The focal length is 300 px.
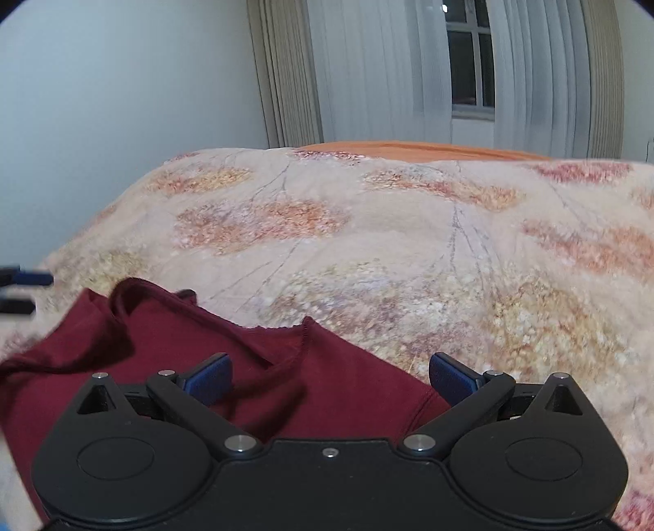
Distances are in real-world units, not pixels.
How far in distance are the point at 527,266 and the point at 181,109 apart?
2.163 meters

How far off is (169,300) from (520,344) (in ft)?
1.030

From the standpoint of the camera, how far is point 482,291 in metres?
0.262

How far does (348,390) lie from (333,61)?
269.8 centimetres

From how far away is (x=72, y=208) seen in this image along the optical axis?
1.119 m

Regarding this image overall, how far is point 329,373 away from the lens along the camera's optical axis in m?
0.208

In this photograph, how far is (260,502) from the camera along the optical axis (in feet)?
0.132

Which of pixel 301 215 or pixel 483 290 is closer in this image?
pixel 483 290

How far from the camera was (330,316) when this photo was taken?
27.1 cm

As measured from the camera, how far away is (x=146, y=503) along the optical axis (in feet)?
0.110

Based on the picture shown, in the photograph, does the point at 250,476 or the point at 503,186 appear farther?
the point at 503,186

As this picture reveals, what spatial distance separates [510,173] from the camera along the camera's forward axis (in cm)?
51.7

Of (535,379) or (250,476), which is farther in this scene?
(535,379)

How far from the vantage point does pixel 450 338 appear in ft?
0.749

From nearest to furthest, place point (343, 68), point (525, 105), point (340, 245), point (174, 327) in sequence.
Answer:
point (174, 327) < point (340, 245) < point (525, 105) < point (343, 68)

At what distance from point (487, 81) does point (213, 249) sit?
10.507 ft

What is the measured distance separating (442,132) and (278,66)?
5.038 feet

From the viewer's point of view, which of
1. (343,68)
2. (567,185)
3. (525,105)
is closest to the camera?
(567,185)

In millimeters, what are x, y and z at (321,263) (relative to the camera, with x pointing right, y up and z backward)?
(-11, 20, -344)

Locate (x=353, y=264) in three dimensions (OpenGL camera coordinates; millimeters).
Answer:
(25, 19, -334)

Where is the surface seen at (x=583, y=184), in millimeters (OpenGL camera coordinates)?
(495, 189, -425)

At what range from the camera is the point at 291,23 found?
6.335ft

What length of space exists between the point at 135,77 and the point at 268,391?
2000 millimetres
